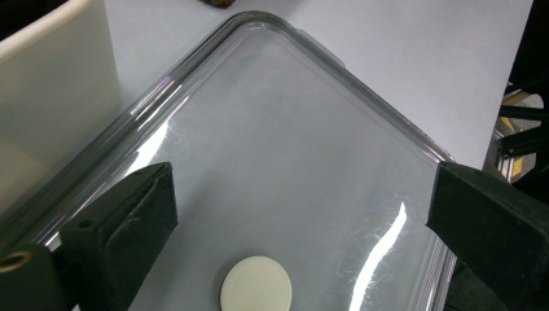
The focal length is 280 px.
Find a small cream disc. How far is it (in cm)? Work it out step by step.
Location: (257, 288)
Edges: (223, 283), (290, 283)
Span in the image = 290 - 223 = 67 px
True span ≈ 3.3 cm
Depth = focal length · true span / span in the image = 280 · 3.3 / 67 = 13.8 cm
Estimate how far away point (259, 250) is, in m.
0.144
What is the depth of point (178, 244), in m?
0.132
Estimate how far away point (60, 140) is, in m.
0.111
